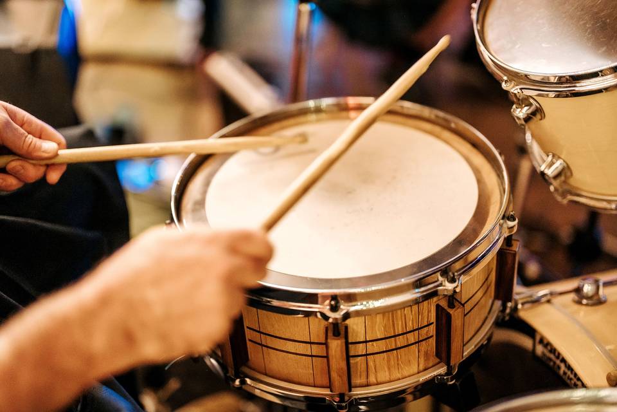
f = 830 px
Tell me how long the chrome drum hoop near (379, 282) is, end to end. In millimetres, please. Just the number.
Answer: 364
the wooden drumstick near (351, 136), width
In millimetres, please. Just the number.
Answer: 15
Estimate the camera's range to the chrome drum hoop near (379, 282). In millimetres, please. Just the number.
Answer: 873
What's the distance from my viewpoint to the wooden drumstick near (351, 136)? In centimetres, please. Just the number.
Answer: 90.0
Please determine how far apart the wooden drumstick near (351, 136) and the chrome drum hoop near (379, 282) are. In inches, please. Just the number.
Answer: 6.3
